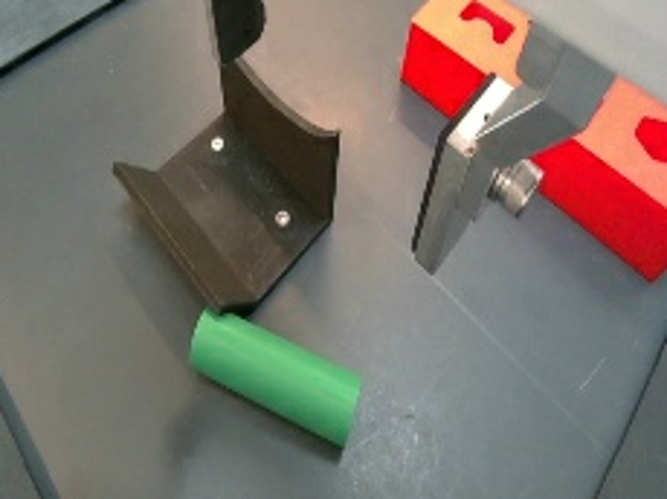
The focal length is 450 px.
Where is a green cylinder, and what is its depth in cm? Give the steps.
Location: (291, 381)
Edges: (196, 334), (352, 411)
Size in the image = √((352 − 196)² + (411 − 334)²) = 174 px
Actual size ≈ 9.6 cm
Depth = focal length × actual size ÷ size in the image = 450 × 9.6 ÷ 174 = 24.8 cm
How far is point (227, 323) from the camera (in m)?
0.27
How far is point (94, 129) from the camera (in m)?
0.38
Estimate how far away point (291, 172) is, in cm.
33.8
